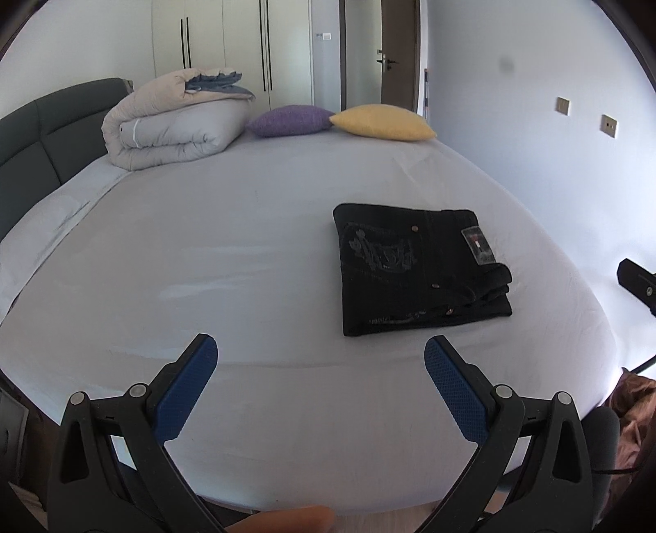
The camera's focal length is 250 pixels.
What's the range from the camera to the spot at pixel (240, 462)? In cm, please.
roughly 16.6 cm
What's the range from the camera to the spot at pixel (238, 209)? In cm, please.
roughly 51.3 cm
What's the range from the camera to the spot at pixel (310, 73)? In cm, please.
roughly 194.6 cm
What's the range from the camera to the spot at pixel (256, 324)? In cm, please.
roughly 29.0 cm
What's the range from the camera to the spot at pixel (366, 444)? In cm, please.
roughly 18.2 cm
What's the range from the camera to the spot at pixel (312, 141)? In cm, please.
roughly 90.5 cm
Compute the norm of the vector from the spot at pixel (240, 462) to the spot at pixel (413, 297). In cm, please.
roughly 24.5 cm
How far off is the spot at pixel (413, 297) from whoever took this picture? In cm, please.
roughly 26.9 cm
